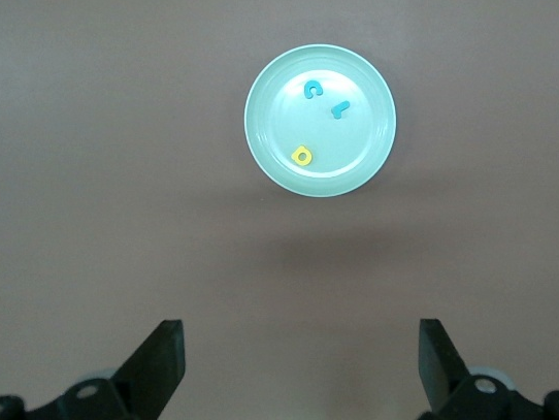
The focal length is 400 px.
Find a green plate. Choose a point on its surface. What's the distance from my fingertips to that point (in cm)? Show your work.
Where the fingertips would meet: pixel (303, 328), depth ≈ 16.4 cm
Green plate: pixel (319, 109), depth ≈ 53.6 cm
Forward = object depth - fingertip depth = 53.6 - 16.4 = 37.2 cm
Right of the fingertips ≈ -0.2 cm
Down from the fingertips ≈ -15.2 cm
Straight-line distance = √(forward² + right² + down²) = √(37.2² + (-0.2)² + (-15.2)²) = 40.2 cm
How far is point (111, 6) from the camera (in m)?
0.524
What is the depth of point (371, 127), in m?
0.536
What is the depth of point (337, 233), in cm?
57.2
